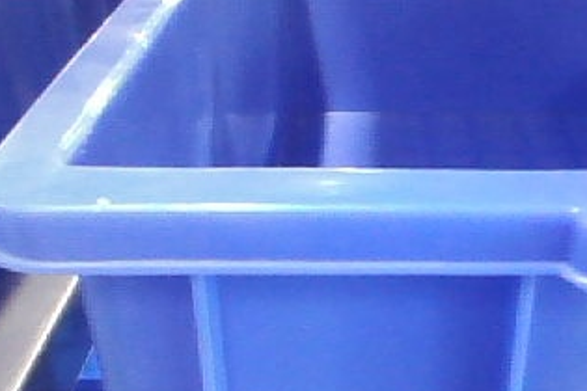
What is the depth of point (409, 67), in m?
0.63
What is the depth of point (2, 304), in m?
0.41
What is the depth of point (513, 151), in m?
0.59
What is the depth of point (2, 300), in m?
0.41
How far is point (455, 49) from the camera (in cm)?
62.3
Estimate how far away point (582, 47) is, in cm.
61.7
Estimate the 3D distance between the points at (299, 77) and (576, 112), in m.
0.19
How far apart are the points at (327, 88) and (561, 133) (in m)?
0.16
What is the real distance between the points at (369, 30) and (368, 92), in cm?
4.2
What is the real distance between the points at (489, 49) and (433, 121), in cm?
6.1
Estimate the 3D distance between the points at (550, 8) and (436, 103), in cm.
9.7
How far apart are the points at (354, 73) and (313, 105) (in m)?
0.04
